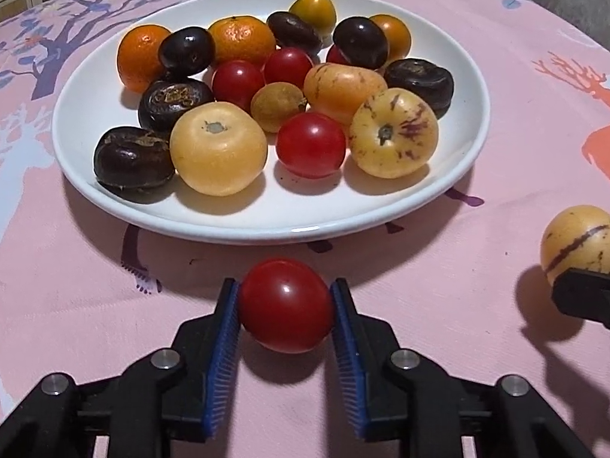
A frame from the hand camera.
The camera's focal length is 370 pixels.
[request] Does the red tomato at (284,303) surpass 57 mm in width?
[reply] No
[request] Estimate how far from the lens the white plate is.
[reply] 164 mm
[request] How far into the scene is the fruit at (394,133), counting from the camera?
[reply] 148 mm
[request] distance from camera to the red tomato at (284,303)?
[reply] 104 mm
